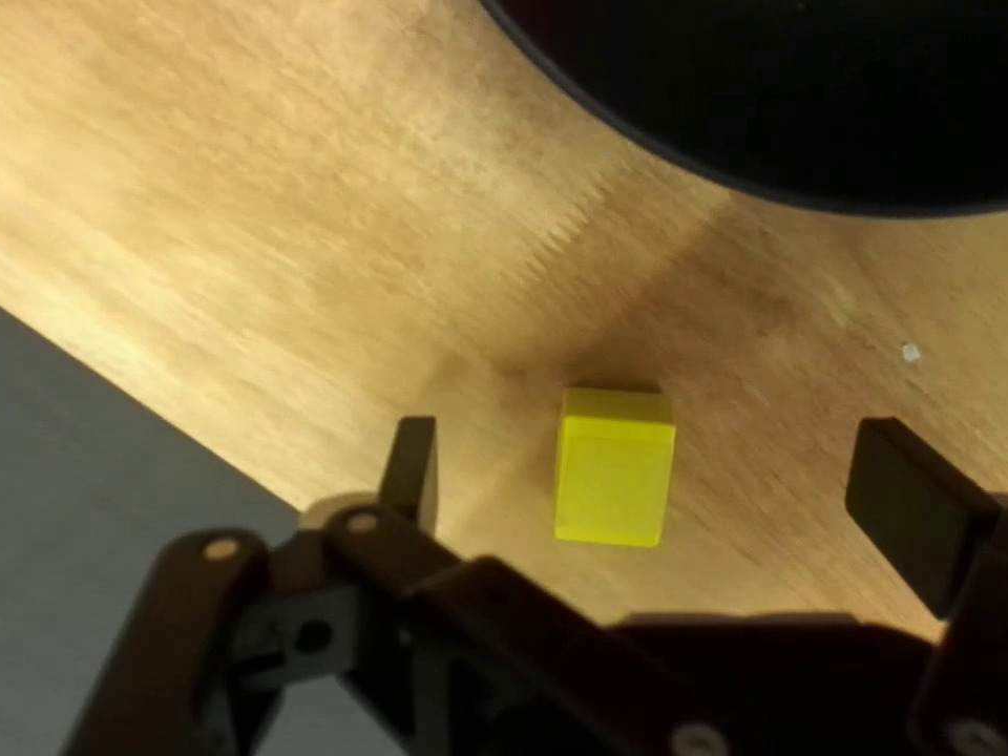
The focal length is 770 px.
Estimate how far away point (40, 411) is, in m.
0.23
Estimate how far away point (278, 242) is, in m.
0.20
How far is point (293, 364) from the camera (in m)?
0.21
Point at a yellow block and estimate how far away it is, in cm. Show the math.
Pixel: (614, 484)
Edge pixels: (607, 544), (620, 390)
Apparent size = √((620 − 607)² + (544 − 390)²) = 155 px
Actual size ≈ 4.0 cm
Depth = focal length × actual size / apparent size = 770 × 4.0 / 155 = 19.9 cm
